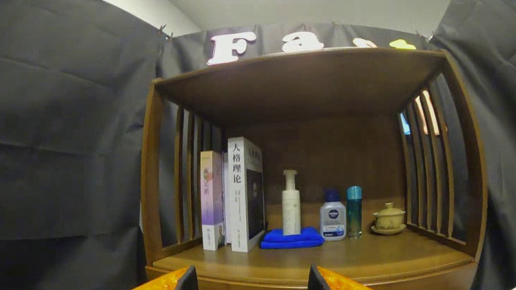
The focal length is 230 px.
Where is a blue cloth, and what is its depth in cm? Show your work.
Position in the image: (305, 240)
Opposite edges: (262, 240), (321, 236)
Size in the image = √((321 - 262)² + (240 - 236)²) = 59 px
True size ≈ 12.4 cm
Distance = focal length × true size / size in the image = 230 × 12.4 / 59 = 48.3 cm
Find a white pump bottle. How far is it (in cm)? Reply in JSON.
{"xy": [290, 195], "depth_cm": 53.7}
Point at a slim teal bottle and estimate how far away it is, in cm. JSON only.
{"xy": [353, 194], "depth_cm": 50.8}
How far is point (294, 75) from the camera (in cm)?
39.7
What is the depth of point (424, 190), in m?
0.444
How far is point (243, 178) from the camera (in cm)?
45.9
